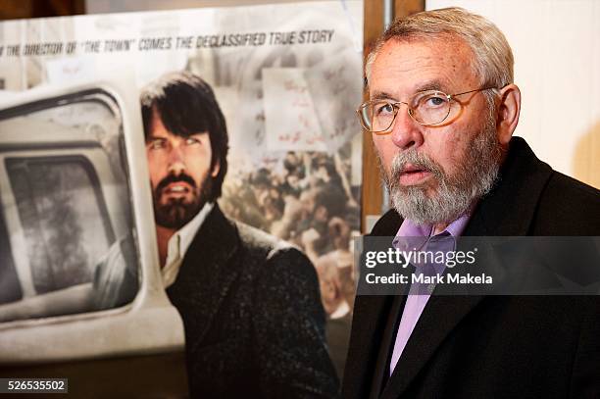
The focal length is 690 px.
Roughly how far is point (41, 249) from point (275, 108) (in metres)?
0.77

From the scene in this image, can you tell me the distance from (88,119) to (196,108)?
312 mm

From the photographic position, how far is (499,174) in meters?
1.04

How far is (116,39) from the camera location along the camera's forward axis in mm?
1854

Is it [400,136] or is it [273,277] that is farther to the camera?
[273,277]

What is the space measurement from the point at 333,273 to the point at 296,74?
1.66ft

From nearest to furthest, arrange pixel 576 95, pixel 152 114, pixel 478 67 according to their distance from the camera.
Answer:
pixel 478 67 → pixel 576 95 → pixel 152 114

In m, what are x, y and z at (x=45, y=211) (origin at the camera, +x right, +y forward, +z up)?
(-0.70, 1.90, -0.03)

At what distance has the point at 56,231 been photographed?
1897 millimetres

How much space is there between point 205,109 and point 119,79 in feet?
0.87

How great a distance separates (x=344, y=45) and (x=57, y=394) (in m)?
1.23

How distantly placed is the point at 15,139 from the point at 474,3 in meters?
1.27

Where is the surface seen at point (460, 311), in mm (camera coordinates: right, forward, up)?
(217, 934, -151)

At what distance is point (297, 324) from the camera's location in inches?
68.6

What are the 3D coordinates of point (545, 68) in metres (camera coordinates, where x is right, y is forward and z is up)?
(0.55, 1.55, 0.29)

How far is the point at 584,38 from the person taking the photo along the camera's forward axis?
152cm

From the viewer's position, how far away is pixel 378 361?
3.54ft

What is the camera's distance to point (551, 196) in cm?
96

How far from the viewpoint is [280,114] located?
173 cm

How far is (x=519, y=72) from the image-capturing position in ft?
5.14

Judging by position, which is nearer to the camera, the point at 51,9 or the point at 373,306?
the point at 373,306

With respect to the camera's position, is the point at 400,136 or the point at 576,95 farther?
the point at 576,95

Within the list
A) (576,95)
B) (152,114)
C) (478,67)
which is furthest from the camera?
(152,114)
